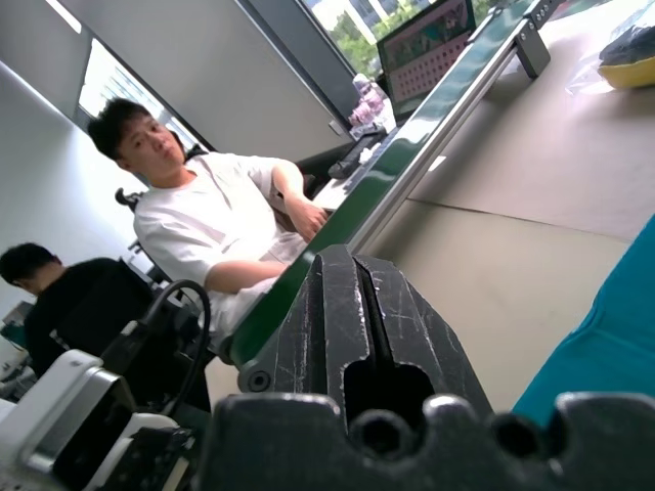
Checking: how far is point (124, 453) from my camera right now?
I'd say 19.7 cm.
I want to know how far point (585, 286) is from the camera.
It's 27.8 cm away.
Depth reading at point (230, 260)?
I'd say 92.1 cm.
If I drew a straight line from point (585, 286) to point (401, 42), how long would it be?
They're about 56.8 cm apart.
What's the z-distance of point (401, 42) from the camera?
I'd estimate 69.8 cm.
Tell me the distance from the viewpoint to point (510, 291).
Looks like 32.0 cm.
